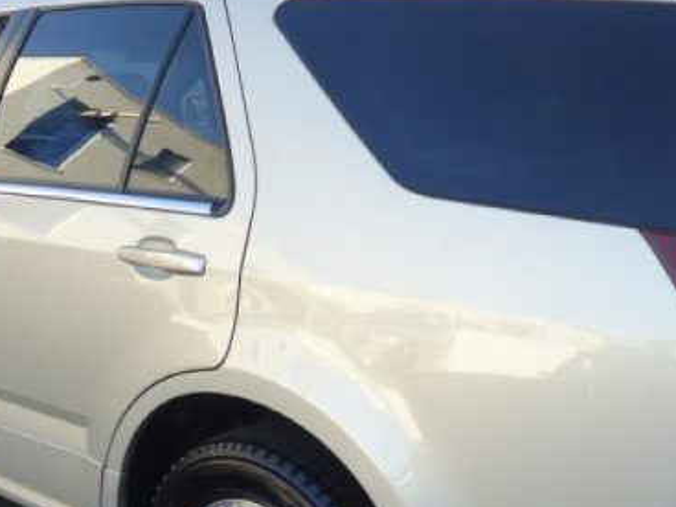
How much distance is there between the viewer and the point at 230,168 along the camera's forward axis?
2491 mm

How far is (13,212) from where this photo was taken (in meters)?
2.91

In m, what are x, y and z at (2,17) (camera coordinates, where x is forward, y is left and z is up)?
(3.23, 1.00, 0.70)

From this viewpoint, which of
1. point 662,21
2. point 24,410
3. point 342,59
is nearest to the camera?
point 662,21

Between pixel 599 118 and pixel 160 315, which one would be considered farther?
pixel 160 315

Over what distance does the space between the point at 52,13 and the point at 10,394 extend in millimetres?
1088

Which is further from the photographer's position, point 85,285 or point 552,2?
point 85,285

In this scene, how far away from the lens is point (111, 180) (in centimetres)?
276

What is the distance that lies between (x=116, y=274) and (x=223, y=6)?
2.30 ft

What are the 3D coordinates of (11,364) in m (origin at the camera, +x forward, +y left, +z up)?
(2.91, 0.90, -0.31)

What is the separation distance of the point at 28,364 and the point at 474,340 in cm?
139

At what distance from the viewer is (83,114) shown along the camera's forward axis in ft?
9.57

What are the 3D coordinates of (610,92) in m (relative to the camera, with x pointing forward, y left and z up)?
(2.04, -0.51, 0.30)

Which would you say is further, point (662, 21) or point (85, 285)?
point (85, 285)

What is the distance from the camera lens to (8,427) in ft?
9.74

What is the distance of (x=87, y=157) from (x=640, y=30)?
149cm

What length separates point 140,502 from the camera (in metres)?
2.79

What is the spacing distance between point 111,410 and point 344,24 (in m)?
1.11

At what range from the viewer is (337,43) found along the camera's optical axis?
242 cm

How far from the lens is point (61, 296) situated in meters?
2.74

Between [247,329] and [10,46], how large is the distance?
1.35 meters

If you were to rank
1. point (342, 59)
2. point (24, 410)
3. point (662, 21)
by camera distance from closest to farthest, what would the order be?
1. point (662, 21)
2. point (342, 59)
3. point (24, 410)

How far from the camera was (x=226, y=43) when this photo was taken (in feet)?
8.47
